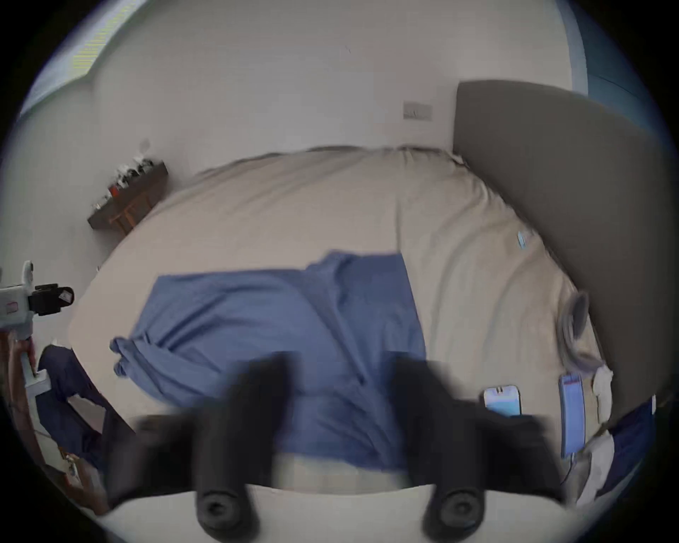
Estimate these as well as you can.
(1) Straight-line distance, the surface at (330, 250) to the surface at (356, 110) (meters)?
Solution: 1.028 meters
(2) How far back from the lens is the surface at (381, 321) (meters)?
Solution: 0.321 meters
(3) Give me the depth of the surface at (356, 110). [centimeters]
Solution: 94.1 centimeters
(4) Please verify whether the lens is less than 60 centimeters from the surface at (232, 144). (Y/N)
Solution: N
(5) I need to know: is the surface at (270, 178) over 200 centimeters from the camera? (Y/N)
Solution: N
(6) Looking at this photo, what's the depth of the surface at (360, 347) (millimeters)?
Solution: 299 millimeters
